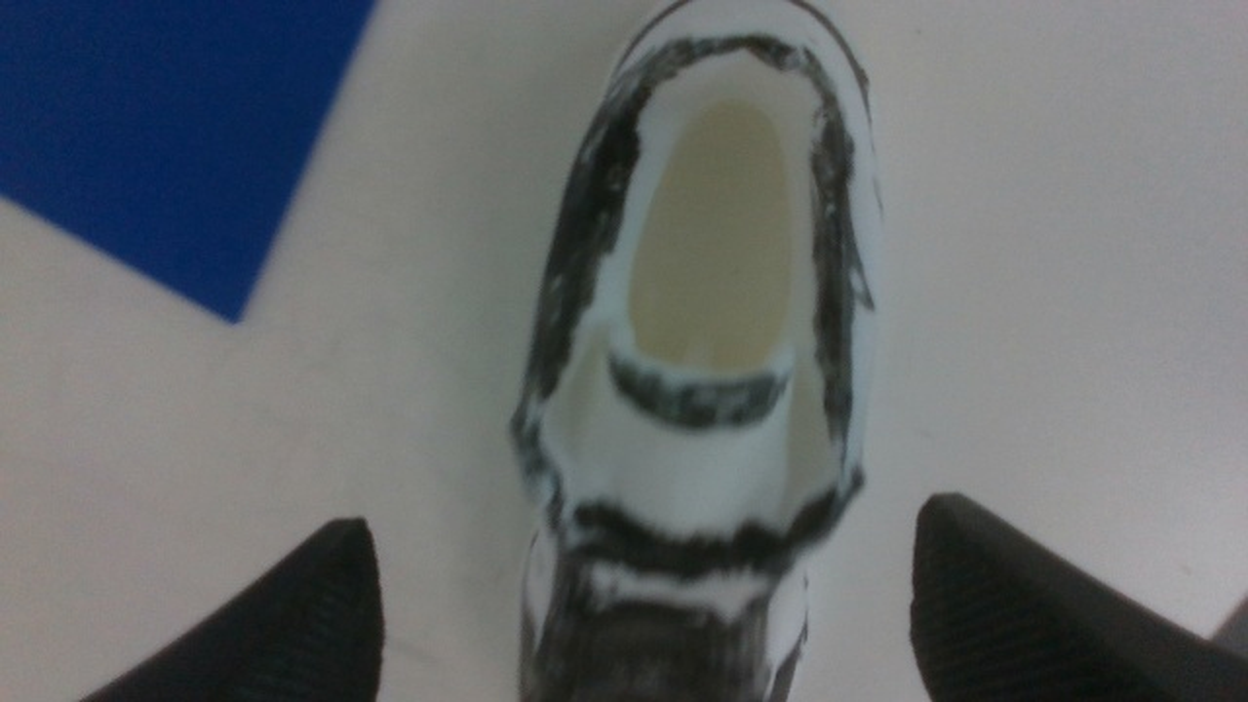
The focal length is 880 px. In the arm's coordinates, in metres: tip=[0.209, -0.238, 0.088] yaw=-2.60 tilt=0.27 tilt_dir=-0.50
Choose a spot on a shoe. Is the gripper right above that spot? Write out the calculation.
Shoe: at (702, 371)
Going straight down, the gripper lands at: (666, 549)
Gap right in the image ≈ 0.006 m
Gap up in the image ≈ 0.025 m
Image right, in the arm's axes = (cos(yaw), sin(yaw)) = (cos(-2.60), sin(-2.60)) = (-0.857, -0.516)
Image up, in the arm's axes = (-sin(yaw), cos(yaw)) = (0.516, -0.857)
Move = gap right × image right + gap up × image up = 0.006 × (-0.857, -0.516) + 0.025 × (0.516, -0.857) = (0.008, -0.025) m
Target = tip + move = (0.209, -0.238) + (0.008, -0.025) = (0.217, -0.263) m
Distance to move = √(0.008² + (-0.025)²) = 0.026 m
Lined up (within 0.02 m)? 0.026 ≥ 0.02, so no
